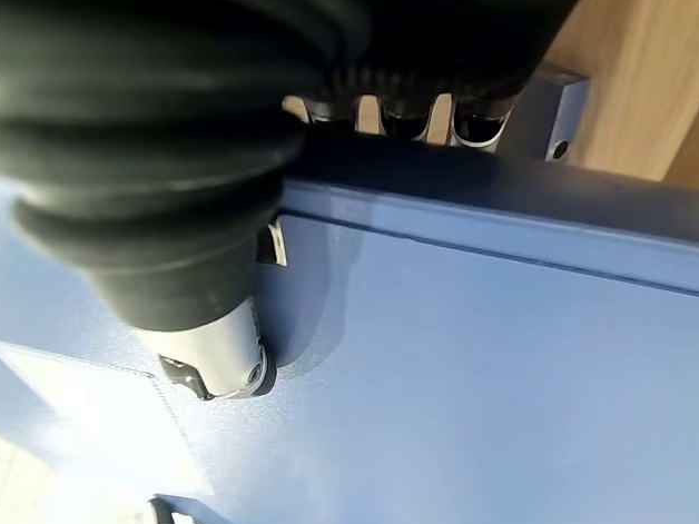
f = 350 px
The distance from the camera to the point at (x=253, y=403) is 13.0 cm.
In this photo, of the point at (x=406, y=349) and the point at (x=313, y=476), the one closer to the camera is the point at (x=406, y=349).
The distance from the camera to the point at (x=653, y=471) exceeds that to the point at (x=462, y=166) by 2.5 cm.
